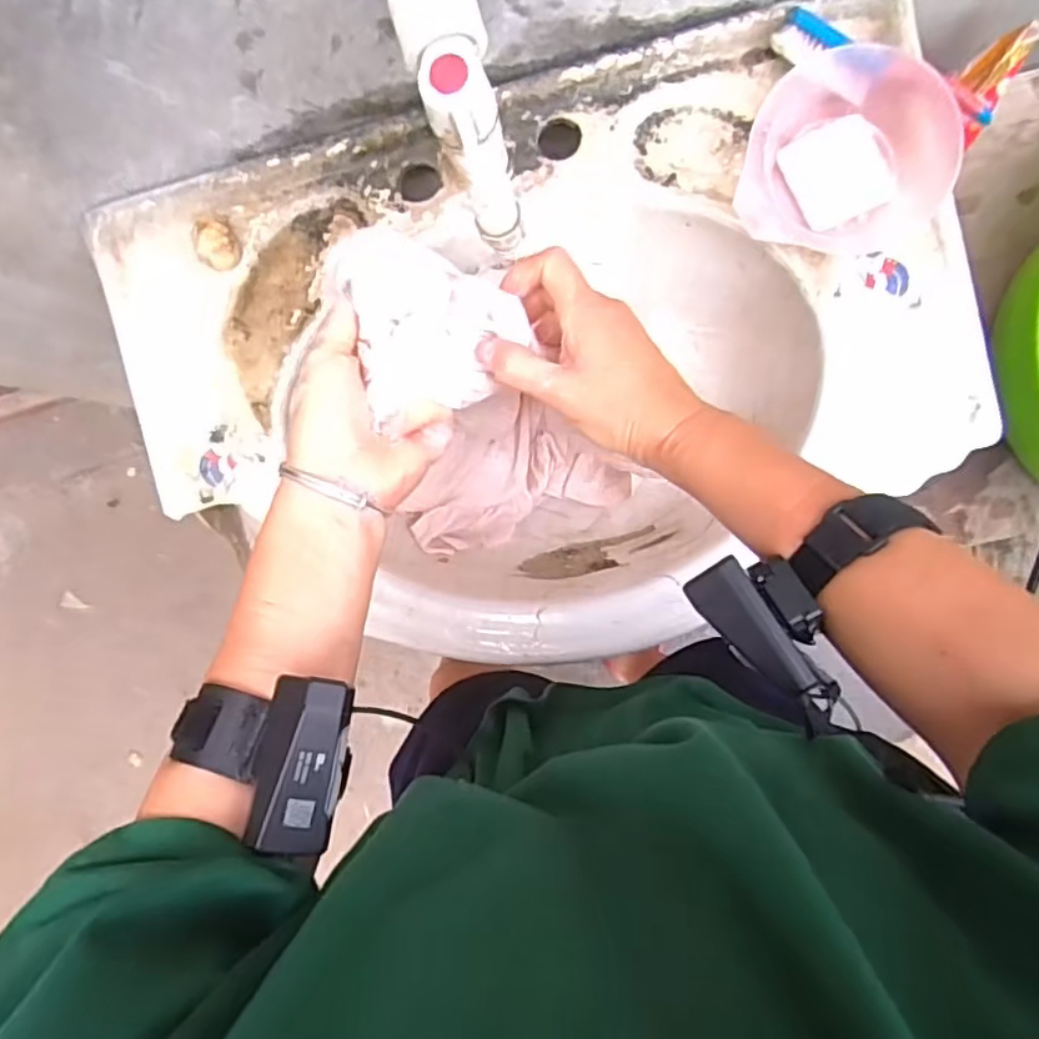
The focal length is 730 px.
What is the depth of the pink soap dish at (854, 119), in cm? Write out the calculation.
Edge pixels: (747, 147), (965, 147)
Real size ≈ 14.5 cm
Size in pixels = 965 − 747 = 218 px
Distance from the camera = focal length × real size ÷ size in pixels = 730 × 14.5 ÷ 218 = 48.6 cm
